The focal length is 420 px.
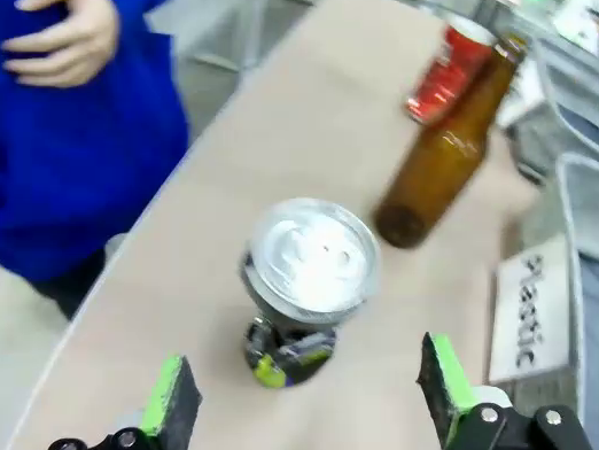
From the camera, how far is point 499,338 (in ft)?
0.958

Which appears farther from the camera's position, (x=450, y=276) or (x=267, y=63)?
(x=267, y=63)

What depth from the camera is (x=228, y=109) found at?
1.331ft

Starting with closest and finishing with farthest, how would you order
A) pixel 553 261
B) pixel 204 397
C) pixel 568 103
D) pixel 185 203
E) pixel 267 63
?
1. pixel 204 397
2. pixel 553 261
3. pixel 185 203
4. pixel 267 63
5. pixel 568 103

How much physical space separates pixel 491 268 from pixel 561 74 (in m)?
0.428

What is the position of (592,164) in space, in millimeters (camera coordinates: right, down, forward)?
(271, -59, 316)

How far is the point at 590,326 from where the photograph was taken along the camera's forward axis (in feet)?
1.063

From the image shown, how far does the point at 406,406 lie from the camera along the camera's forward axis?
26.2 cm

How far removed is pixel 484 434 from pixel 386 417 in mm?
192

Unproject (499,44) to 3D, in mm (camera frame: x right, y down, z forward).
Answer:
(118, -107, 210)

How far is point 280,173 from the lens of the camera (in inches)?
14.42

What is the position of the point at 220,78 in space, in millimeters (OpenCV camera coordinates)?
(-345, -653, 1755)

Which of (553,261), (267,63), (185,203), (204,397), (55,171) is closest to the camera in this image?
(204,397)

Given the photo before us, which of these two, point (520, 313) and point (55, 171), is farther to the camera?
point (55, 171)

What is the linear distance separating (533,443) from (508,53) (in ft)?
0.685

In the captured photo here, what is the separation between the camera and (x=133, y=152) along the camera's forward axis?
0.438 m

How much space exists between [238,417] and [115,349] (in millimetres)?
93

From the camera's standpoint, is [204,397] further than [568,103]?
No

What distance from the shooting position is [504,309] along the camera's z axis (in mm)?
304

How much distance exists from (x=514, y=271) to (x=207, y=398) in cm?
25.9

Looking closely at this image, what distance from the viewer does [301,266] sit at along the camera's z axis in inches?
6.57

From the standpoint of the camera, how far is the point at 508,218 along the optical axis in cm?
39.0

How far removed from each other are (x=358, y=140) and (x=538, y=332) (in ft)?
0.817
